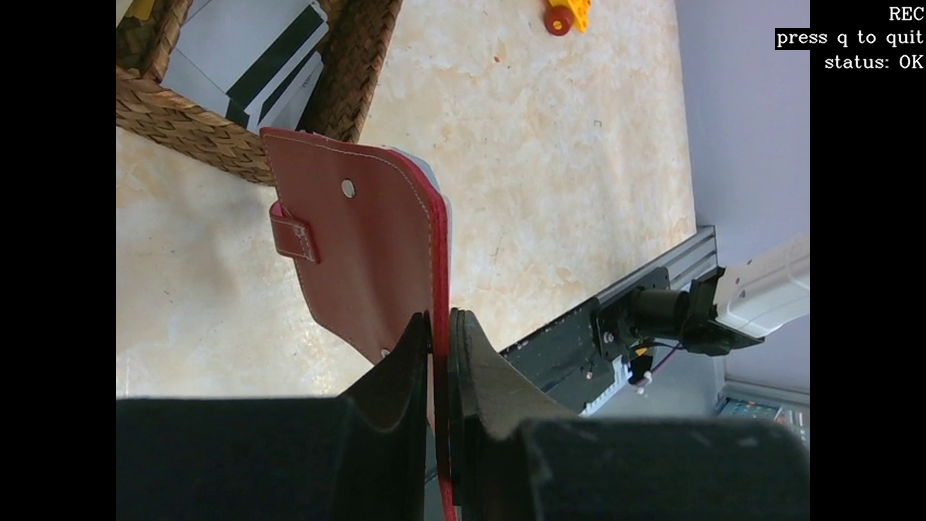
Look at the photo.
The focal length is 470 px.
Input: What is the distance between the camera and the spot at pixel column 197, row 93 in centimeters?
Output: 24.9 centimeters, roughly.
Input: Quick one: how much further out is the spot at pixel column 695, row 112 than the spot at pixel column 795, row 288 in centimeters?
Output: I'd say 36.7 centimeters.
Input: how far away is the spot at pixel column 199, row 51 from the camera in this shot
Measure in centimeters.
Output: The camera is 24.9 centimeters from the spot at pixel column 199, row 51.
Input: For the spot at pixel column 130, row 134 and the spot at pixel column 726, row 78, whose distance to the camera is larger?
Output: The spot at pixel column 726, row 78 is the farther one.
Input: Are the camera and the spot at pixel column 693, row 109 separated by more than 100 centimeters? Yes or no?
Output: no
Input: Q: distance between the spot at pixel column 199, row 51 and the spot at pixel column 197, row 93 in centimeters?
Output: About 2.3 centimeters apart.
